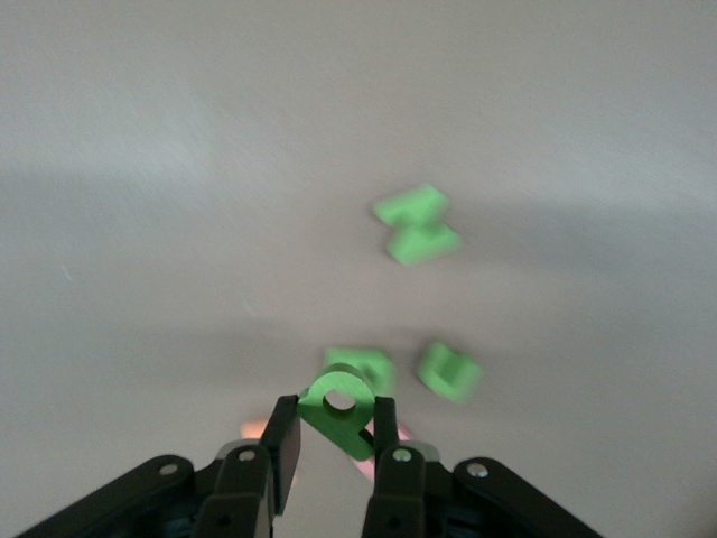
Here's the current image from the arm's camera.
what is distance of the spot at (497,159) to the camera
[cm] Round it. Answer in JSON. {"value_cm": 22}
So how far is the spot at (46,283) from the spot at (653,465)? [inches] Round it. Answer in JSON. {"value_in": 14}
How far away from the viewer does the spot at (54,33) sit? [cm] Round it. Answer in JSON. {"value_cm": 21}
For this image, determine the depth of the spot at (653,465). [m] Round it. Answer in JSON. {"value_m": 0.25}
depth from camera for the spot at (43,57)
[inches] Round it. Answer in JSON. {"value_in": 8}
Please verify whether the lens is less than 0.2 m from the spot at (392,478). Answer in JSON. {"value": true}
